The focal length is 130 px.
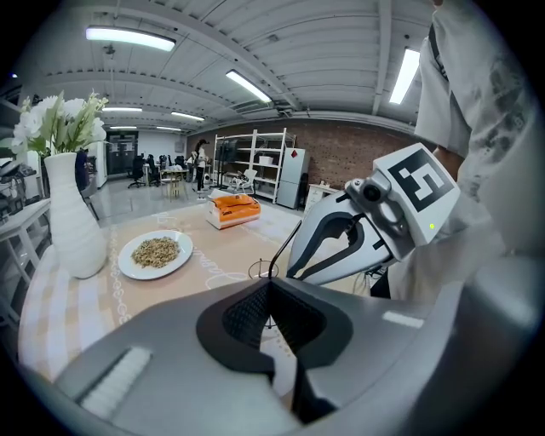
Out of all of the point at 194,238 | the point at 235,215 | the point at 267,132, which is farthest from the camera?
the point at 267,132

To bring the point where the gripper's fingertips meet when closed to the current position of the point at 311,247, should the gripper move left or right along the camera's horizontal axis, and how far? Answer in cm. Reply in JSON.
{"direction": "right", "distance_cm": 3.9}

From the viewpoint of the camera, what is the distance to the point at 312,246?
0.129 m

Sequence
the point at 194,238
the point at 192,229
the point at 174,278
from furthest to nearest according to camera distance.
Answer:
the point at 192,229
the point at 194,238
the point at 174,278

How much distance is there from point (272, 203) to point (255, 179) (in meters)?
0.892

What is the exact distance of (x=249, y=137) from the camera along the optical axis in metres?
3.648

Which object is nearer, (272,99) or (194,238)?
(194,238)

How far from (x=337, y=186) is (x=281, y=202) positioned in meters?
1.548

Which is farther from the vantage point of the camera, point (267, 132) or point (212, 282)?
point (267, 132)

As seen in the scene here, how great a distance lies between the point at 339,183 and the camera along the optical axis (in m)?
2.988

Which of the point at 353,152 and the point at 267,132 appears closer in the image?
the point at 353,152

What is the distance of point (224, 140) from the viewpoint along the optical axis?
3.728m

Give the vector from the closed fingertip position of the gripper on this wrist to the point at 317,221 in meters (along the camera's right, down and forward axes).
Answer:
(0.049, -0.046, 0.027)

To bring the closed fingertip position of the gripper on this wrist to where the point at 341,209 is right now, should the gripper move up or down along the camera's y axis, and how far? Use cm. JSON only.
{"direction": "up", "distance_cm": 5.9}

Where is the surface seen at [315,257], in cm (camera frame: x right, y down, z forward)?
(11.7, 10.2, 28.6)

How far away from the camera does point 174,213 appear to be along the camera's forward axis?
385mm

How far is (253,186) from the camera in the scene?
3.158 m

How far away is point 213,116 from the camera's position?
12.685ft

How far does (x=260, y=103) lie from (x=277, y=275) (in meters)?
4.315

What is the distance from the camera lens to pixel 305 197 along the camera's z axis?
3429mm

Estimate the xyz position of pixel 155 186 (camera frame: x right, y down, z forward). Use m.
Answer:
(-3.909, -1.024, 3.600)

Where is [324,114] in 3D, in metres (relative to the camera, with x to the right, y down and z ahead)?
(1.453, -2.553, 2.578)

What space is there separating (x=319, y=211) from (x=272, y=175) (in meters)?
3.729

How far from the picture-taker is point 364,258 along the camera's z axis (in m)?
0.105

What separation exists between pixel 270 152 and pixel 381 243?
3.906 metres

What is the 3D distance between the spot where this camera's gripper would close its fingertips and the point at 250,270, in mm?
132

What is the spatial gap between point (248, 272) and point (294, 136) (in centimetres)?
399.3
